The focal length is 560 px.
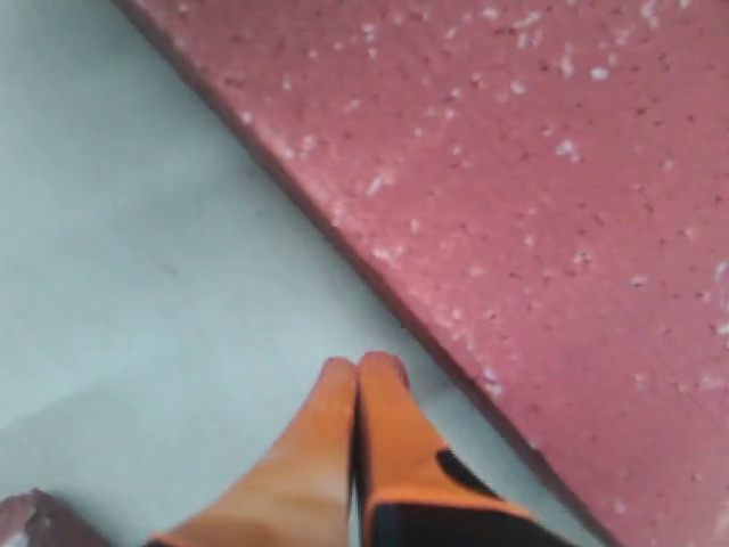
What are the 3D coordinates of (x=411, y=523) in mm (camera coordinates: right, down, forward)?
(5, 31, 63)

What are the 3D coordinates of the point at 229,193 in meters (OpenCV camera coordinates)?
(-0.034, -0.015, 0.143)

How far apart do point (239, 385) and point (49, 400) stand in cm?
4.5

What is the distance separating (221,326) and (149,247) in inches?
1.05

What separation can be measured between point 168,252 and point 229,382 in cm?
3.7

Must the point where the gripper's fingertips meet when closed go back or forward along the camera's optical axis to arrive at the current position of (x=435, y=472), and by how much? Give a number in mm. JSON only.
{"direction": "back", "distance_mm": 44}

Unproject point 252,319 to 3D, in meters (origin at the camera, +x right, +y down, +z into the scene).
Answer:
(-0.029, 0.018, 0.146)

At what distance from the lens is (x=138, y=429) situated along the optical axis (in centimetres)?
14.3

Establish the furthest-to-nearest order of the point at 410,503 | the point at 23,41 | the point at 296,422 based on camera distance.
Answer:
the point at 23,41
the point at 296,422
the point at 410,503

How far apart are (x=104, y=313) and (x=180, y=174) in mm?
39

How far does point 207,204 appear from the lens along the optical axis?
143 mm

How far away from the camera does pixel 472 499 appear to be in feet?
0.23

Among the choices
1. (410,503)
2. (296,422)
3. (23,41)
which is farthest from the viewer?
(23,41)

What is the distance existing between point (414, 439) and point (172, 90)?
103 mm

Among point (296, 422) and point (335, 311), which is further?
point (335, 311)

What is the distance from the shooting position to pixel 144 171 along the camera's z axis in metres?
0.14

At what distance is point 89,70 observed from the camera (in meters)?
0.14

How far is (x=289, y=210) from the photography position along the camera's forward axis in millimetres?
147

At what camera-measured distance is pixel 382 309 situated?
15.3cm

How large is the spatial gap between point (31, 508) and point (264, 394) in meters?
0.06

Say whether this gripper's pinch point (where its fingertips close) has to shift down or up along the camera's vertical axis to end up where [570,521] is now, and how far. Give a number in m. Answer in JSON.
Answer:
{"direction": "down", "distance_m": 0.048}

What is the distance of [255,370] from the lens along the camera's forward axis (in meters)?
0.15

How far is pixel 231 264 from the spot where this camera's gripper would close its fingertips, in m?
0.05

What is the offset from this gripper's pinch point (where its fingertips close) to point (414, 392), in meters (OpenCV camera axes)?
(0.015, 0.008, 0.036)

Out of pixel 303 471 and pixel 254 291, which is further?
pixel 254 291

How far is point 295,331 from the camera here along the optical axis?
149 millimetres

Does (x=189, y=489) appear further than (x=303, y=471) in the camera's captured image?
Yes
